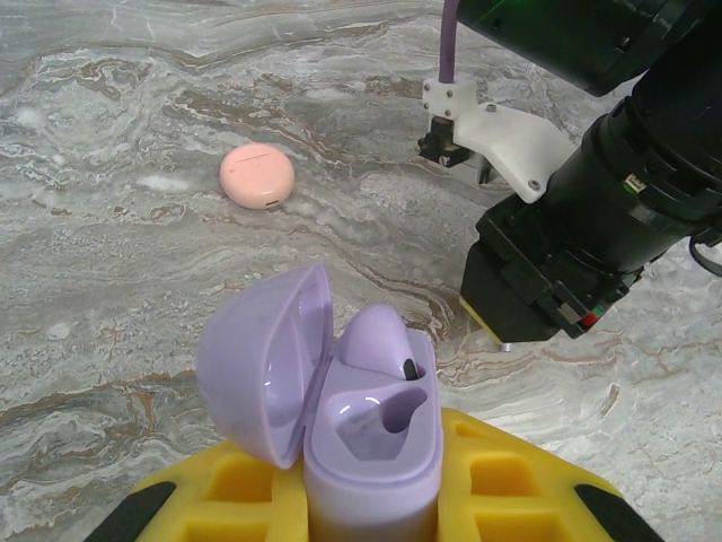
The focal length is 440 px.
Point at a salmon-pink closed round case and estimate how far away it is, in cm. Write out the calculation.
Location: (257, 176)
Endpoints: (219, 176), (295, 176)
Span in pixels = 295 - 219 = 76 px
Physical span ≈ 4.9 cm
Distance = focal length × physical span / span in pixels = 440 × 4.9 / 76 = 28.4 cm
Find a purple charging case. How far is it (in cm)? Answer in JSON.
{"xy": [379, 452], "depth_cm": 6.5}
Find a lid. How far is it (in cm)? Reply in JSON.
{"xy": [265, 378], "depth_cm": 5.9}
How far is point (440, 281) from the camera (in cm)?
29.8
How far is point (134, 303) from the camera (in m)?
0.254
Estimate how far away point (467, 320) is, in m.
0.286
